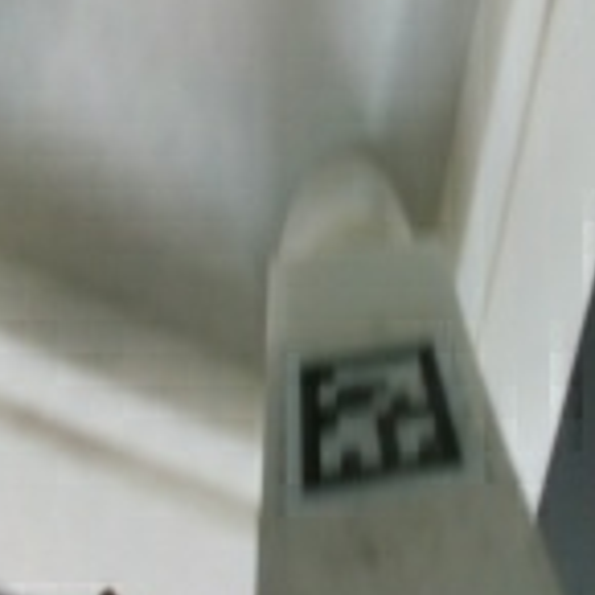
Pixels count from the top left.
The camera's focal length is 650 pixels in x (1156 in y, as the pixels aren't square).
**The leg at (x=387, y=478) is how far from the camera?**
About 7.9 cm

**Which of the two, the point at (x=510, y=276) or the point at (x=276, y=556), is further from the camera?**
The point at (x=510, y=276)

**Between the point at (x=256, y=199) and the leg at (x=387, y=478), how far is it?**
About 8.6 cm

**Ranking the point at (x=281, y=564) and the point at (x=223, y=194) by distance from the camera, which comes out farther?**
The point at (x=223, y=194)

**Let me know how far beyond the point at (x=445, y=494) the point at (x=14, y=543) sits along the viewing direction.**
About 6.8 cm

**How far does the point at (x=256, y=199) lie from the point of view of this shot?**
About 15.9 cm

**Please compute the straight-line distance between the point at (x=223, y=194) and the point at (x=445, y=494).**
About 9.4 cm

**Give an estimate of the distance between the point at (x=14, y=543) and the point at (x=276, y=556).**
About 9.2 cm

